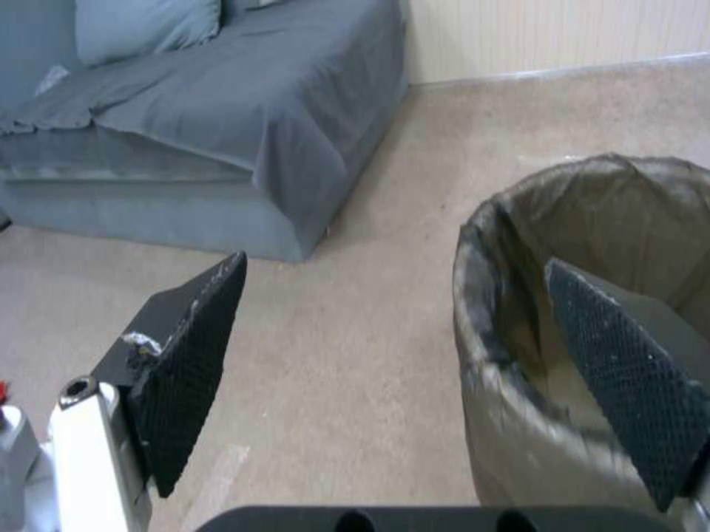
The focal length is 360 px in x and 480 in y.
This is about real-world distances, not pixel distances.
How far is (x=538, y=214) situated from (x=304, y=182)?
43.7 centimetres

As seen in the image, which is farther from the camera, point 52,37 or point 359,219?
point 52,37

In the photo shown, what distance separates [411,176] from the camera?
36.63 inches

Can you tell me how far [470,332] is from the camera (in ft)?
0.86

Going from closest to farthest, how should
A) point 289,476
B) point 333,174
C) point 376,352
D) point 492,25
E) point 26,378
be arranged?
point 289,476, point 376,352, point 333,174, point 26,378, point 492,25

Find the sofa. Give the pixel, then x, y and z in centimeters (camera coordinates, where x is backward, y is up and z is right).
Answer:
[222, 134], at (-67.3, 19.4, -24.7)

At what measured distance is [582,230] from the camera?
14.64 inches

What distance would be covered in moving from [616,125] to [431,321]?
2.052 feet

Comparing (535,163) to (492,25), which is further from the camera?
(492,25)

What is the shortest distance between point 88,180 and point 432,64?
1.08m

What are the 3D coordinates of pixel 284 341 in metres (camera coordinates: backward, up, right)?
(-0.677, -0.093, -0.133)

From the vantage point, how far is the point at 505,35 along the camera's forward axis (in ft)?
3.66

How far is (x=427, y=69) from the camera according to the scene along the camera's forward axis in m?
1.25

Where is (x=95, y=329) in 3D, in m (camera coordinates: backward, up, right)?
(-0.860, -0.097, -0.617)

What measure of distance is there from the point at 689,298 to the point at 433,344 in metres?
0.32

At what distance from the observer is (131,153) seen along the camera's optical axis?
805 millimetres

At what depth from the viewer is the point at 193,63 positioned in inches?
36.50

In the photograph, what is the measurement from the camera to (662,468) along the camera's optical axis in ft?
0.25
